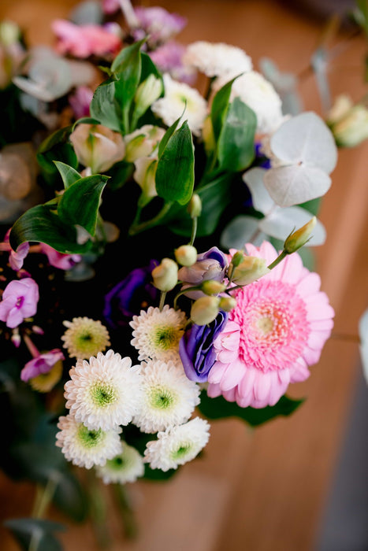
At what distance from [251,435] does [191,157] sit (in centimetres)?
51

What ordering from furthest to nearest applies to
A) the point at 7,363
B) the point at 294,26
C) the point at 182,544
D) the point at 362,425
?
the point at 294,26, the point at 362,425, the point at 182,544, the point at 7,363

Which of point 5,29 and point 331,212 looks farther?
point 331,212

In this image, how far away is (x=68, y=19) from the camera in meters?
0.52

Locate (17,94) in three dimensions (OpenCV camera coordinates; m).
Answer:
(-0.14, -0.15, 0.39)

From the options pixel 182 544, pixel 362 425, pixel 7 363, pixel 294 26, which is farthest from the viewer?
pixel 294 26

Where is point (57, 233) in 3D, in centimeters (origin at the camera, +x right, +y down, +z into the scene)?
(-8, -3, 29)

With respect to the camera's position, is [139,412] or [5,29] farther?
[5,29]

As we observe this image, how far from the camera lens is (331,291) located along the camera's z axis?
729mm

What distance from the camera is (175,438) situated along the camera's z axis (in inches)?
10.4

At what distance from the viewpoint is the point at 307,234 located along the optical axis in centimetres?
25

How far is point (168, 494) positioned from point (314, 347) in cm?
44

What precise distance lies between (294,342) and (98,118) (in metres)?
0.18

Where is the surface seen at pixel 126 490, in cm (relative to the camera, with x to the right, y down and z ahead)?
(-7, 27, 59)

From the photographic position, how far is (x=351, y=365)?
73 cm

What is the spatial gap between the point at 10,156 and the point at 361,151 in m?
0.65

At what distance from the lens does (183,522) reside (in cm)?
62

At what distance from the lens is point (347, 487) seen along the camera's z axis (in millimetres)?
692

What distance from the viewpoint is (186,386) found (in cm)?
26

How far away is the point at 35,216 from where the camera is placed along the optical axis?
10.7 inches

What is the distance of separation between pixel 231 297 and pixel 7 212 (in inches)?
7.7

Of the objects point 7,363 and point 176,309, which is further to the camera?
point 7,363

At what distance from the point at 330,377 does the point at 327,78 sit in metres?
0.55
